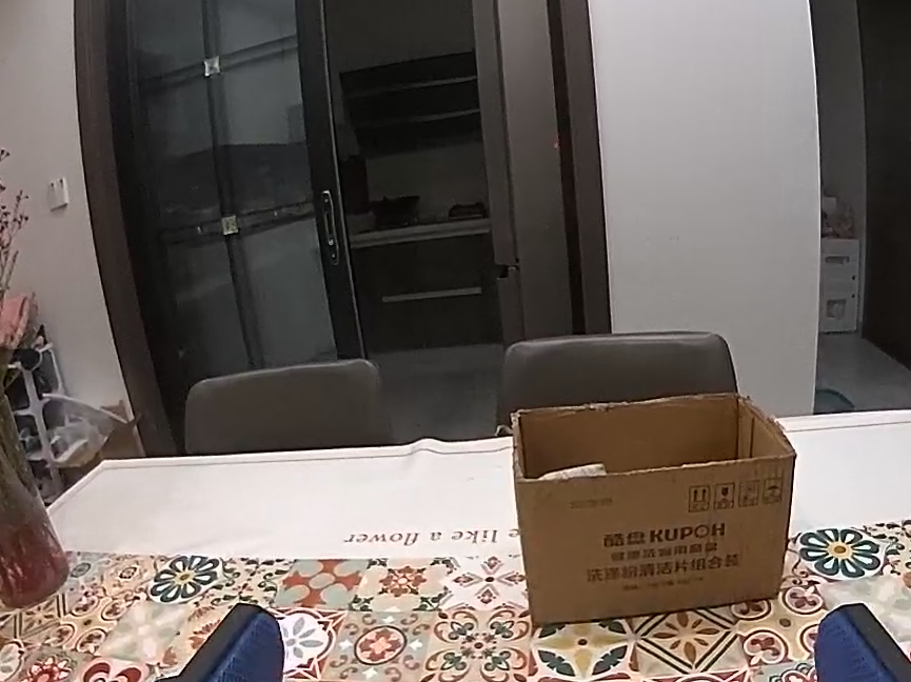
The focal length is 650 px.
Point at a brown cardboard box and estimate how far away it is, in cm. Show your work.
Location: (688, 519)
Edge pixels: (518, 518), (790, 495)
Size in the image = √((790 − 518)² + (518 − 495)²) = 273 px
Physical size ≈ 22.5 cm
Depth = focal length × physical size / size in the image = 650 × 22.5 / 273 = 53.6 cm
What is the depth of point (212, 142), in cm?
160.3
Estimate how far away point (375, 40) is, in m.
3.176
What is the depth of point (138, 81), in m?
1.511
